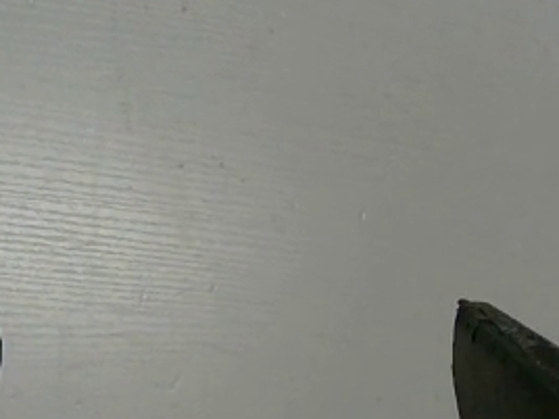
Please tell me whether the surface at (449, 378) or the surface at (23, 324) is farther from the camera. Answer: the surface at (449, 378)
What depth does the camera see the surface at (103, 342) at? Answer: about 32.6 cm
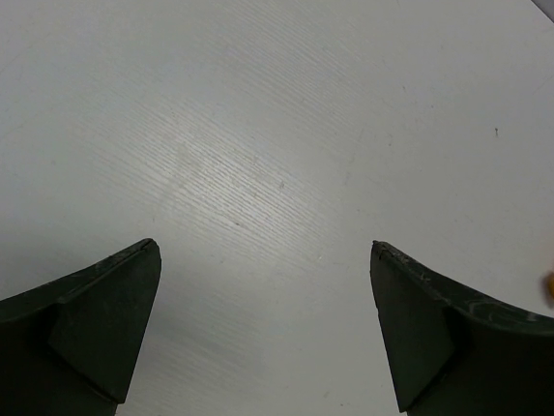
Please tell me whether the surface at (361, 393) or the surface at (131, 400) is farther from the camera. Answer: the surface at (361, 393)
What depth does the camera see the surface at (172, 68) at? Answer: about 30.5 cm
